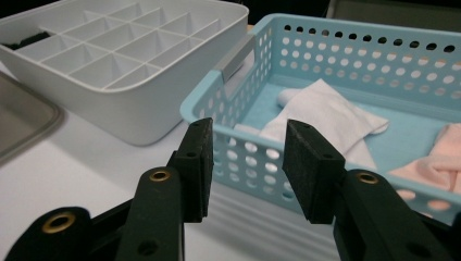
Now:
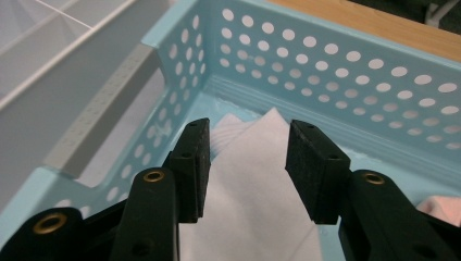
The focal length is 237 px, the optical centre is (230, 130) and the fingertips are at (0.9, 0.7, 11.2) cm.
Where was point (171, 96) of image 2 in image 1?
[256, 71]
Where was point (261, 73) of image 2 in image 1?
[308, 65]
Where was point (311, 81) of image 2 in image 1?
[343, 63]
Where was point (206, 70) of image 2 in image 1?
[270, 68]
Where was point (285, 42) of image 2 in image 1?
[323, 39]
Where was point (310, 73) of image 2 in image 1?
[341, 57]
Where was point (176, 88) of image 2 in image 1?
[259, 68]
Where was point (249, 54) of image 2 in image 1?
[300, 53]
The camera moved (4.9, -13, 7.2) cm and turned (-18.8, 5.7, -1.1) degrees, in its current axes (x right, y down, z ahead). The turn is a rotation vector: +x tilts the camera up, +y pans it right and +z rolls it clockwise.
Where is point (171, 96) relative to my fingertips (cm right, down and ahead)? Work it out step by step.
Match in image 1: (256, 71)
Lens distortion: small
With the camera's turn undone = (256, 71) rotated by (18.8, -5.7, 1.1) degrees = (236, -21)
Parallax in y = -21 - 96 = -117 px
Pixels from centre = -21 - 130 = -151 px
Depth = (focal length * move down - pixels from centre * move ahead) / parallax = (237 * (-13) - (-151) * 7.2) / (-117) = (-3081 - (-1087.2)) / (-117) = -1993.8 / (-117) = 17.0 cm
Right of the camera = (x - centre x) * depth / focal length = (171 - 230) * 17.0 / 237 = -4.2 cm
Down from the camera = (y - centre y) * depth / focal length = (96 - 130) * 17.0 / 237 = -2.4 cm
Offset = (right, down, depth) - fingertips = (-4.2, -2.4, 17.0) - (0.9, 0.7, 11.2) = (-5.1, -3.1, 5.8) cm
Is that point where the fingertips would close? no
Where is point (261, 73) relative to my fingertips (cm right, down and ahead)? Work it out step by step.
Match in image 1: (308, 65)
Lens distortion: small
With the camera's turn undone = (308, 65) rotated by (18.8, -5.7, 1.1) degrees = (295, -25)
Parallax in y = -25 - 73 = -98 px
Pixels from centre = -25 - 130 = -155 px
Depth = (focal length * move down - pixels from centre * move ahead) / parallax = (237 * (-13) - (-155) * 7.2) / (-98) = (-3081 - (-1116)) / (-98) = -1965 / (-98) = 20.1 cm
Right of the camera = (x - centre x) * depth / focal length = (261 - 230) * 20.1 / 237 = 2.6 cm
Down from the camera = (y - centre y) * depth / focal length = (73 - 130) * 20.1 / 237 = -4.8 cm
Offset = (right, down, depth) - fingertips = (2.6, -4.8, 20.1) - (0.9, 0.7, 11.2) = (1.7, -5.5, 8.9) cm
Is that point where the fingertips would close? no
